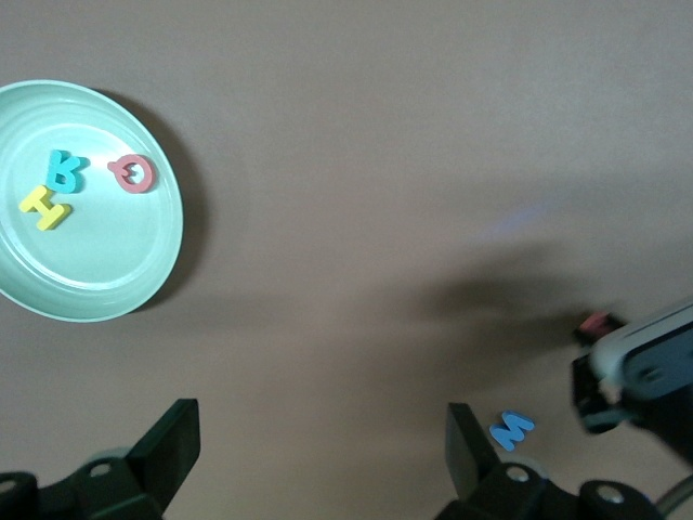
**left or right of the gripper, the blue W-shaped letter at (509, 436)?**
right

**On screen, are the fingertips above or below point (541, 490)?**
The fingertips appear above point (541, 490) in the frame.

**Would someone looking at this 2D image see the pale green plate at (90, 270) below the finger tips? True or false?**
False.

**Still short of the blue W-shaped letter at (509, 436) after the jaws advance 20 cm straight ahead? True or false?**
True

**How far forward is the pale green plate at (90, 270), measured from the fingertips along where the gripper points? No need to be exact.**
Estimated 22 cm.

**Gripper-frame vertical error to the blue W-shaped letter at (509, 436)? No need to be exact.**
You'd move 13 cm down.

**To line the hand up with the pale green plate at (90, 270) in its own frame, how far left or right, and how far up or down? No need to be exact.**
Move 22 cm left and 4 cm up.

